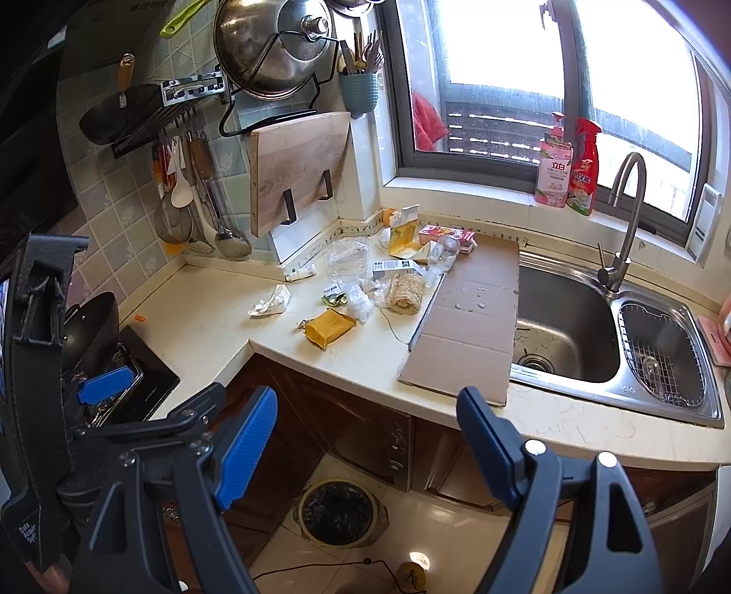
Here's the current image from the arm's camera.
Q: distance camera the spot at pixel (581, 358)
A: Roughly 58.0 cm.
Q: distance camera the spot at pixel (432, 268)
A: Roughly 60.0 cm.
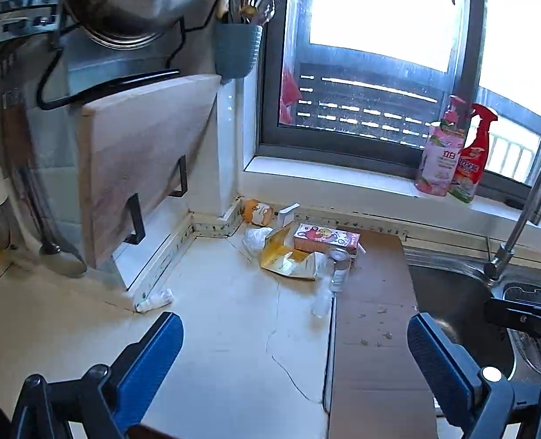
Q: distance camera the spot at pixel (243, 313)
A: Roughly 44.9 cm.
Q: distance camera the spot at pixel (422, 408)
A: Roughly 27.7 cm.
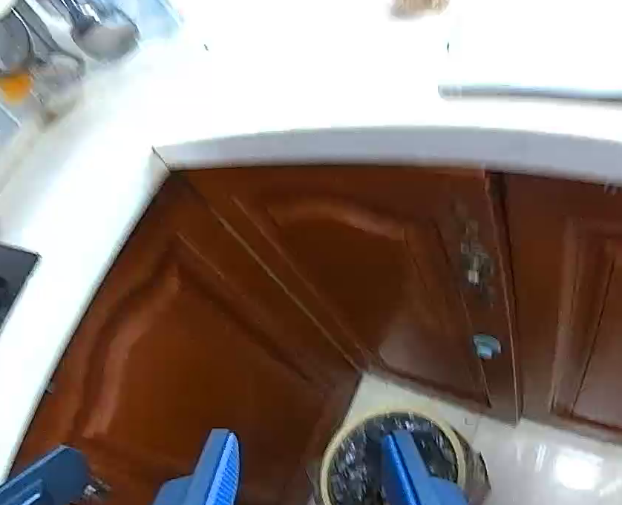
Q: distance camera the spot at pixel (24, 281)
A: Roughly 43.6 cm.
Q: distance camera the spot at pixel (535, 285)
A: Roughly 39.5 cm.
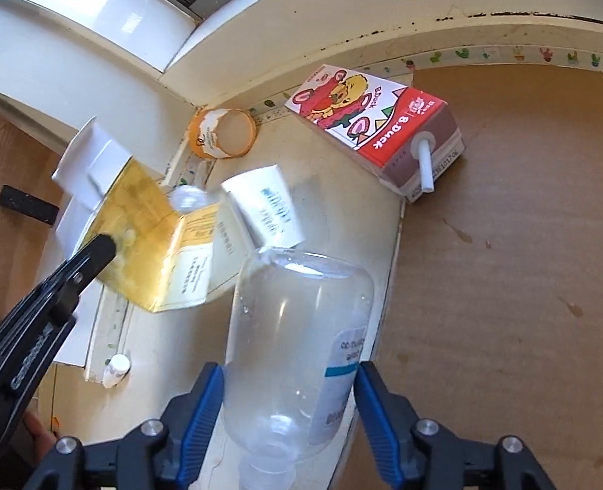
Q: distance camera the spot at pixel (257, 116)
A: Roughly 32.6 cm.
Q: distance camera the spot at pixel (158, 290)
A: Roughly 19.1 cm.
